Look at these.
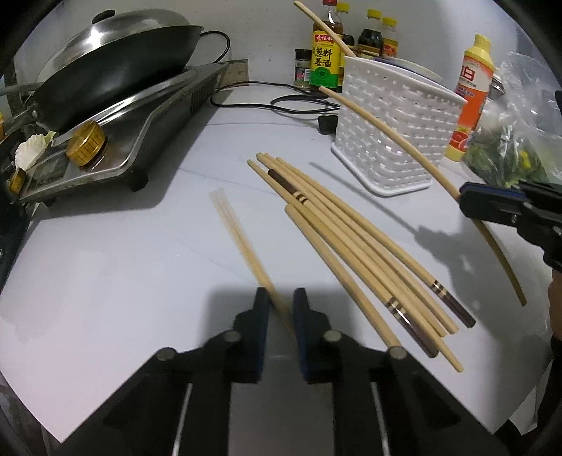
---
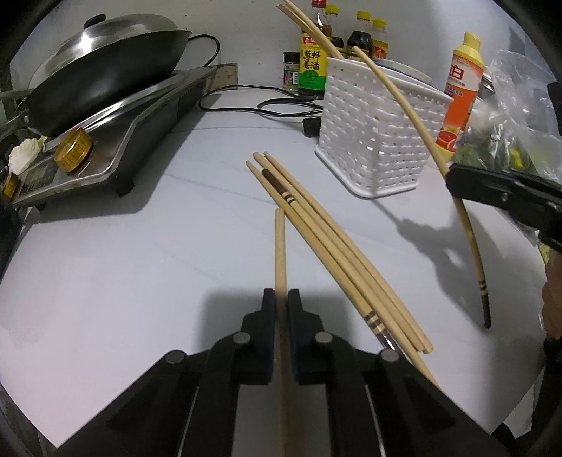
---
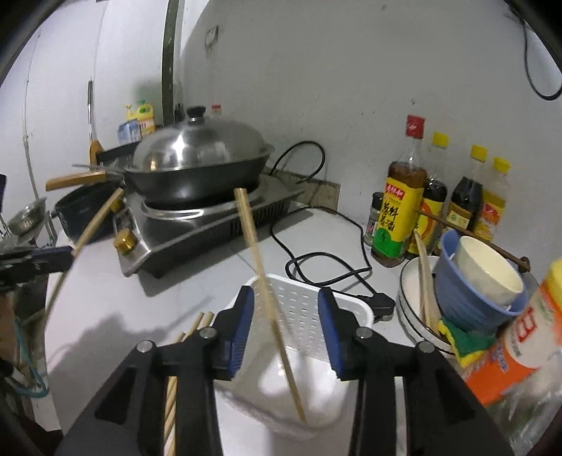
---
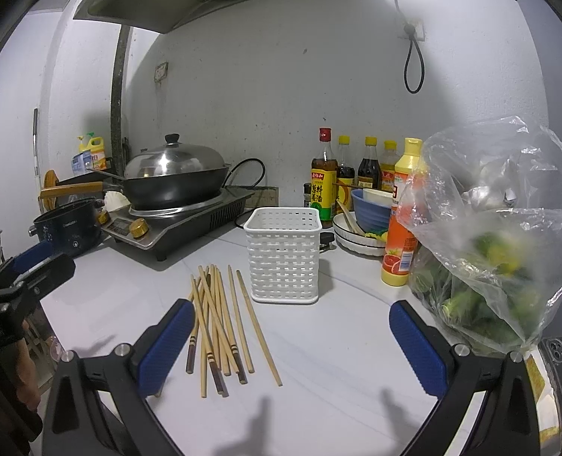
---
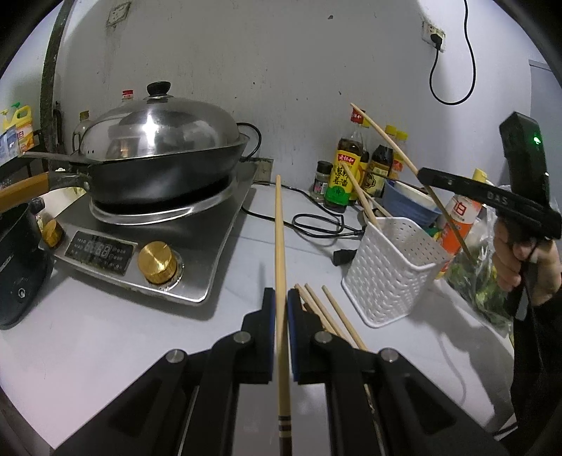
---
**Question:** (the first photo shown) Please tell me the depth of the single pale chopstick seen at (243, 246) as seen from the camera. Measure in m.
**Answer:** about 0.157 m

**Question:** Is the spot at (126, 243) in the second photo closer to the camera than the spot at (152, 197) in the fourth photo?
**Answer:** yes

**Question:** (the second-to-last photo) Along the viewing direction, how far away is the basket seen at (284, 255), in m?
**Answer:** about 0.297 m

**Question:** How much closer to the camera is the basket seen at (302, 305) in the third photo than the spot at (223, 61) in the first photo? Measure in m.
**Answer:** 0.223 m

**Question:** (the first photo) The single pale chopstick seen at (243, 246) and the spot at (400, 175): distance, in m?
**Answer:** about 0.152 m

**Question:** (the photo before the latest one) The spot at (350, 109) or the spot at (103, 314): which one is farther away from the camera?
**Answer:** the spot at (350, 109)

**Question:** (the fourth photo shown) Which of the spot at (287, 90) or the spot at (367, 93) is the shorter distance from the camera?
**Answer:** the spot at (367, 93)

